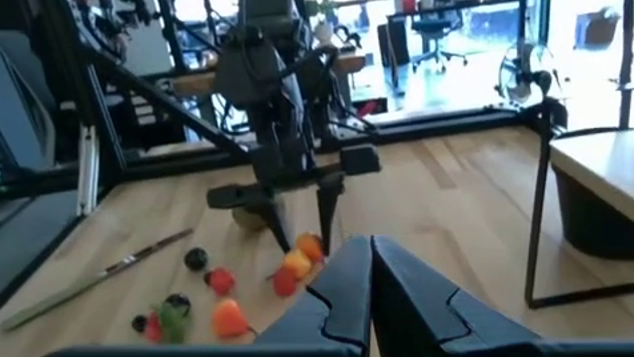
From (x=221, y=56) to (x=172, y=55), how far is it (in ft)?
6.422

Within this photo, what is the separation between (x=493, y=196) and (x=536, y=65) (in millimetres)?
3215

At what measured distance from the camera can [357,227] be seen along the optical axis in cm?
51.6

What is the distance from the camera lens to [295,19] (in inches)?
18.06

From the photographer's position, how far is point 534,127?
2.357 ft

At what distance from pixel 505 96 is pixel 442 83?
871 millimetres

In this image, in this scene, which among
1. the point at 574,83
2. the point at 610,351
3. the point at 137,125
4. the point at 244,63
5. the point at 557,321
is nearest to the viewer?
the point at 610,351

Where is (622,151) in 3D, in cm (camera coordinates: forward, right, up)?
(27.0, 19.8, 1.8)

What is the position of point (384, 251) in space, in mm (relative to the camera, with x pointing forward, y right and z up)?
(93, 15, -16)

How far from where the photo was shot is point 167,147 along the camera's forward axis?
91.1cm

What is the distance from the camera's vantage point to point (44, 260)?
0.554 m

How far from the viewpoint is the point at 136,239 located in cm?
57.0

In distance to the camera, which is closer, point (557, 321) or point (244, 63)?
point (557, 321)

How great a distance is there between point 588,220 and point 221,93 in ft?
1.156

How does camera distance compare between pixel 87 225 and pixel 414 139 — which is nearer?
pixel 87 225

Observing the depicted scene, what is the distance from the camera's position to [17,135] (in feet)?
10.195

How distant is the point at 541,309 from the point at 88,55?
0.701 meters

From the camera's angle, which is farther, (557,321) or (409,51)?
(409,51)

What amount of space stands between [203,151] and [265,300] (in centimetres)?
45.9

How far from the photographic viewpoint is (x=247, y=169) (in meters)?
0.746

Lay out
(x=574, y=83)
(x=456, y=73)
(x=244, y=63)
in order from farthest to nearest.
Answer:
(x=456, y=73), (x=574, y=83), (x=244, y=63)

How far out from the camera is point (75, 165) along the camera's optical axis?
0.812 metres

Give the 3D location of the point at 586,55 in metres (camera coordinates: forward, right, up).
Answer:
(4.096, 2.625, 1.200)
